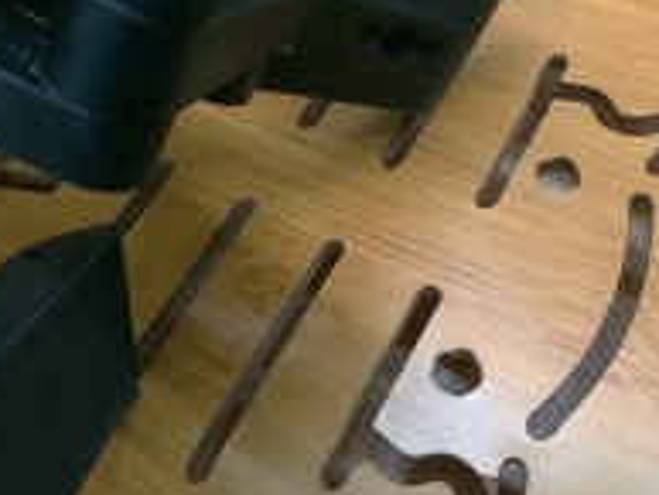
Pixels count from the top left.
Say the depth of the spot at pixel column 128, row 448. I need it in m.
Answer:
0.09
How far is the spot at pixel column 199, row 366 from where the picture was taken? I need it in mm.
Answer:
95
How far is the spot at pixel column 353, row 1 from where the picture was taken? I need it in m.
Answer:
0.08
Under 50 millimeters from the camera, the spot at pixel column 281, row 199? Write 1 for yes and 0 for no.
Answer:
0
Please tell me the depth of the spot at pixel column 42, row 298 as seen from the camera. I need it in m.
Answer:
0.07
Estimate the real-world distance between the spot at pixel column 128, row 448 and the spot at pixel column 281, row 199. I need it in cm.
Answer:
4
